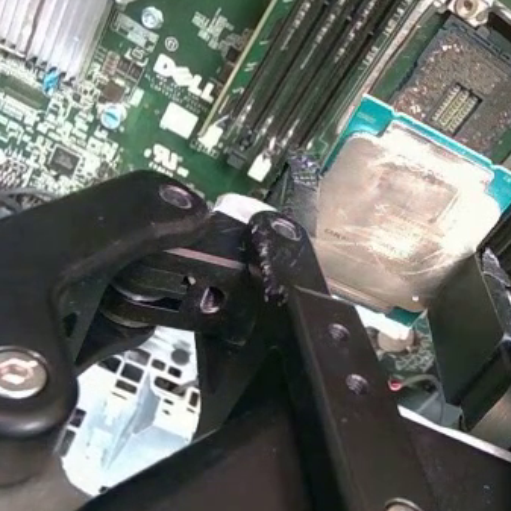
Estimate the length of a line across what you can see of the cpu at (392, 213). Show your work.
Real size ≈ 4.1 cm
Edges: (320, 173), (467, 255)
Apparent size = sqrt((467 - 320)^2 + (255 - 173)^2) = 168 px
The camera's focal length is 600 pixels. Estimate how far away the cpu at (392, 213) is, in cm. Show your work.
Distance = focal length * real size / apparent size = 600 * 4.1 / 168 = 14.6 cm
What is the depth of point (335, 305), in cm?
9.3
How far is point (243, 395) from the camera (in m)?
0.099
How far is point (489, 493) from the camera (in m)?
0.084
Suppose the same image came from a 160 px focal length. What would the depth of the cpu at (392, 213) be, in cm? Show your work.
Distance = focal length * real size / apparent size = 160 * 4.1 / 168 = 3.9 cm
